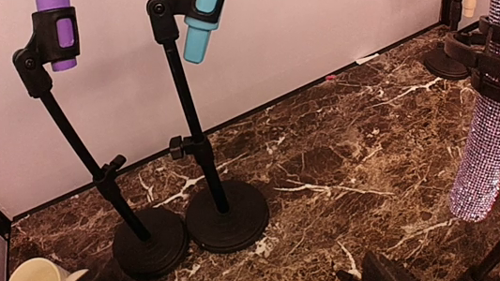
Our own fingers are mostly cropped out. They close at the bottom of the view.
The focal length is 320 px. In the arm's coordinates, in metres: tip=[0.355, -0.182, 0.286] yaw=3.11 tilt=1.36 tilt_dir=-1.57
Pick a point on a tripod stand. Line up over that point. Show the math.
Tripod stand: at (151, 237)
Where the gripper would land: below the picture
Error right in the picture ≈ -0.166 m
Error up in the picture ≈ 0.175 m
Picture right, in the arm's axes = (cos(yaw), sin(yaw)) = (cos(3.11), sin(3.11)) = (-1.000, 0.032)
Picture up, in the arm's axes = (-sin(yaw), cos(yaw)) = (-0.032, -1.000)
Move = error right × picture right + error up × picture up = -0.166 × (-1.000, 0.032) + 0.175 × (-0.032, -1.000) = (0.160, -0.180) m
New position = tip + move = (0.355, -0.182) + (0.160, -0.180) = (0.515, -0.362) m
Length of the move = √(0.160² + (-0.180)²) = 0.241 m
Lined up before moving (within 0.02 m)? 0.241 ≥ 0.02, so no
